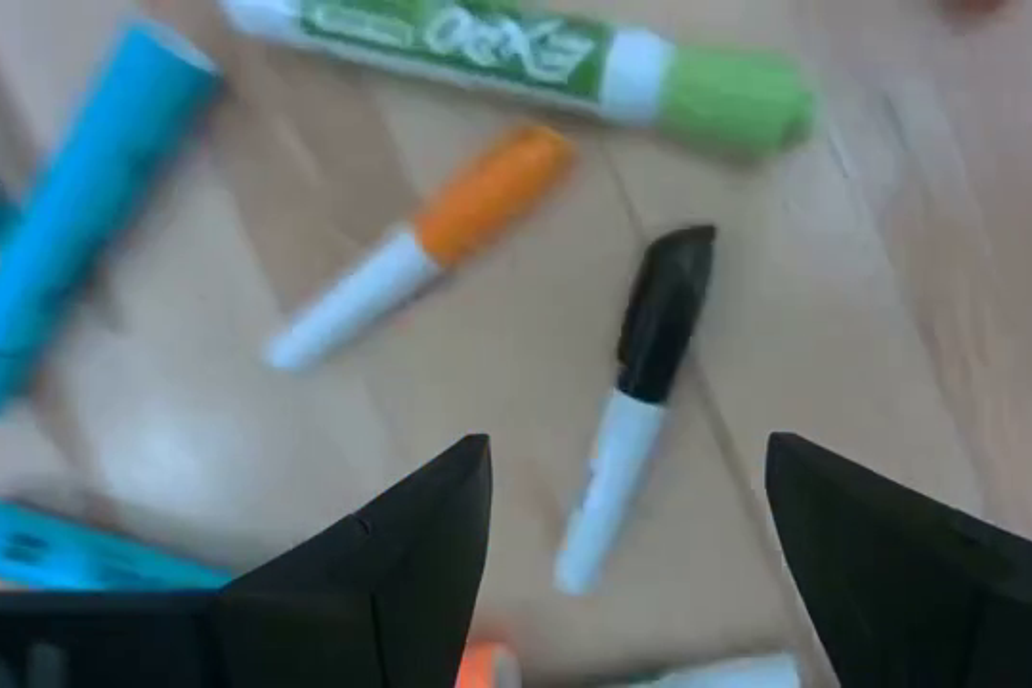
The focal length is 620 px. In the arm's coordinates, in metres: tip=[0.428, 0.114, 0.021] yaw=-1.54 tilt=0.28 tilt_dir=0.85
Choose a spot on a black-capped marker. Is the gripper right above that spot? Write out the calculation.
Black-capped marker: pixel (637, 390)
Spot straight below the gripper: (642, 417)
Offset right in the picture ≈ -0.001 m
Offset up in the picture ≈ 0.006 m
Picture right, in the arm's axes = (cos(yaw), sin(yaw)) = (cos(-1.54), sin(-1.54)) = (0.031, -1.000)
Picture up, in the arm's axes = (-sin(yaw), cos(yaw)) = (1.000, 0.031)
Move = offset right × picture right + offset up × picture up = -0.001 × (0.031, -1.000) + 0.006 × (1.000, 0.031) = (0.006, 0.001) m
Target = tip + move = (0.428, 0.114) + (0.006, 0.001) = (0.434, 0.115) m
Length of the move = √(0.006² + 0.001²) = 0.006 m
Lined up (within 0.02 m)? 0.006 < 0.02, so yes
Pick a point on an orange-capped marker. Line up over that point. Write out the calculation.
Orange-capped marker: pixel (425, 241)
Spot straight below the gripper: (642, 417)
Offset right in the picture ≈ -0.048 m
Offset up in the picture ≈ 0.036 m
Picture right, in the arm's axes = (cos(yaw), sin(yaw)) = (cos(-1.54), sin(-1.54)) = (0.031, -1.000)
Picture up, in the arm's axes = (-sin(yaw), cos(yaw)) = (1.000, 0.031)
Move = offset right × picture right + offset up × picture up = -0.048 × (0.031, -1.000) + 0.036 × (1.000, 0.031) = (0.035, 0.049) m
Target = tip + move = (0.428, 0.114) + (0.035, 0.049) = (0.463, 0.163) m
Length of the move = √(0.035² + 0.049²) = 0.060 m
Lined up before the move (within 0.02 m)? 0.060 ≥ 0.02, so no
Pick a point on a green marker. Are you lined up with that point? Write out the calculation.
Green marker: pixel (528, 54)
Spot straight below the gripper: (642, 417)
Offset right in the picture ≈ -0.022 m
Offset up in the picture ≈ 0.072 m
Picture right, in the arm's axes = (cos(yaw), sin(yaw)) = (cos(-1.54), sin(-1.54)) = (0.031, -1.000)
Picture up, in the arm's axes = (-sin(yaw), cos(yaw)) = (1.000, 0.031)
Move = offset right × picture right + offset up × picture up = -0.022 × (0.031, -1.000) + 0.072 × (1.000, 0.031) = (0.071, 0.024) m
Target = tip + move = (0.428, 0.114) + (0.071, 0.024) = (0.499, 0.138) m
Length of the move = √(0.071² + 0.024²) = 0.075 m
Lined up (within 0.02 m)? 0.075 ≥ 0.02, so no
